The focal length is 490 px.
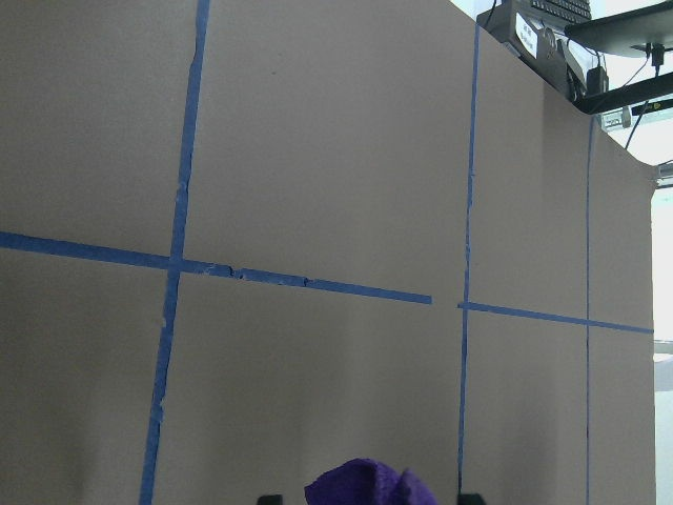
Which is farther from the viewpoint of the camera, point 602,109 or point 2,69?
point 602,109

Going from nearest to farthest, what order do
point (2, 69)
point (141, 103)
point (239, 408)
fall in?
point (2, 69)
point (141, 103)
point (239, 408)

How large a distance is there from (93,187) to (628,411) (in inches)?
43.54

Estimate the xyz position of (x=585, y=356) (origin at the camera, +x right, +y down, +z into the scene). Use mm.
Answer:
(449, 183, 885)

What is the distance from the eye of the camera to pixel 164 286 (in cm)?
36.7

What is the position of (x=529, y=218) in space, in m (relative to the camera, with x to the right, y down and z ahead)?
(0.302, -0.058, 0.769)

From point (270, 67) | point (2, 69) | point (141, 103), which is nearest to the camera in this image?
point (2, 69)

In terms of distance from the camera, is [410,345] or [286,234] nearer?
[286,234]

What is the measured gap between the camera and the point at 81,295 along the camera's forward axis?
0.328m

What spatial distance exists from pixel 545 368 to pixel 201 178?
0.631 m

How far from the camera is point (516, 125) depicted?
0.759m

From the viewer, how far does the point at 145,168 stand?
36.2cm

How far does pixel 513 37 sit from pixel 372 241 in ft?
1.874

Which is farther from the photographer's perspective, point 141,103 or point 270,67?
point 270,67

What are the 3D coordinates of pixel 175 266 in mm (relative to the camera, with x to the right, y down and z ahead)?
(-123, 9, 373)

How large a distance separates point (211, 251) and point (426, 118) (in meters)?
0.339

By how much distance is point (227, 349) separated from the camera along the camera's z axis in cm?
39.9

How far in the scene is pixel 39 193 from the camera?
0.314 meters

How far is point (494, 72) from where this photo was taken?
2.364ft

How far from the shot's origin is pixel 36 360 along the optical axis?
30.7 cm

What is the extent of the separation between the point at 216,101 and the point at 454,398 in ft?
1.445

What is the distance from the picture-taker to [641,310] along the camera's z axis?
1.122 m

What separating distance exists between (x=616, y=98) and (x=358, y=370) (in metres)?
0.855
